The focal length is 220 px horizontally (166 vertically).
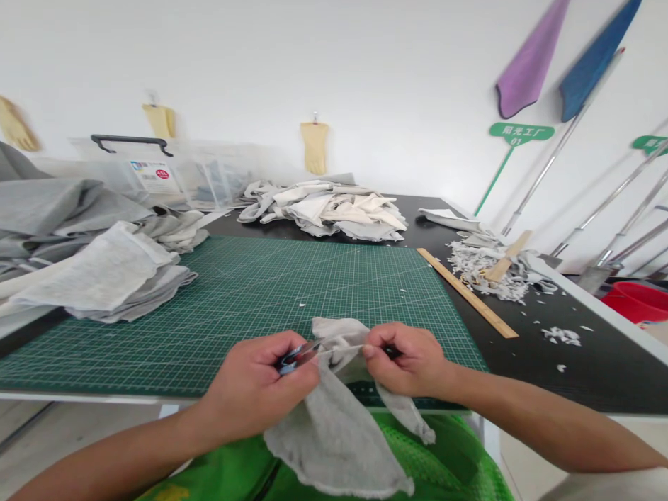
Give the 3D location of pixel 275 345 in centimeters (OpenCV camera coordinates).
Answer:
(-4.6, 10.3, 18.4)

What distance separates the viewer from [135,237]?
435mm

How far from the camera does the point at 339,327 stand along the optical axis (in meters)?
0.259

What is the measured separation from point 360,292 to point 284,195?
1.723 ft

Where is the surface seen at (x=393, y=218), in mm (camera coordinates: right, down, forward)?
(196, -139, 688)

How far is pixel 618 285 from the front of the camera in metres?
1.331

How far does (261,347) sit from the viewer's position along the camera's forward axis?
0.179 m

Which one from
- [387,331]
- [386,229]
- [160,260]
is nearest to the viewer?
[387,331]

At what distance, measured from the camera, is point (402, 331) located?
19.4 centimetres

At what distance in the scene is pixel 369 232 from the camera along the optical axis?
0.642 meters

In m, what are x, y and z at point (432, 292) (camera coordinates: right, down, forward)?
(0.204, 0.113, 0.429)

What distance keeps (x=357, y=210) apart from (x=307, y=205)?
0.158 meters

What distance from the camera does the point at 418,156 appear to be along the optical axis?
3.774 feet

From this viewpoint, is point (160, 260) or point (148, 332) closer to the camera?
point (148, 332)

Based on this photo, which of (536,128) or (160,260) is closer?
(160,260)

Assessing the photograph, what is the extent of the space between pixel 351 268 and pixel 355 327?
0.864 ft

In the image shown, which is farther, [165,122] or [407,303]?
[165,122]

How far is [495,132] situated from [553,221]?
1.051 m

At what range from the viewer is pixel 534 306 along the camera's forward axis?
401mm

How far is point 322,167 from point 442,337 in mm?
1183

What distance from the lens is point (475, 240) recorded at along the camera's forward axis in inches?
26.22

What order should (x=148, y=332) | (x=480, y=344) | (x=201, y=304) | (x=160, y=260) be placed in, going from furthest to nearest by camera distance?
(x=160, y=260)
(x=201, y=304)
(x=148, y=332)
(x=480, y=344)

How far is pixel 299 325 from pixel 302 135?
1.220m
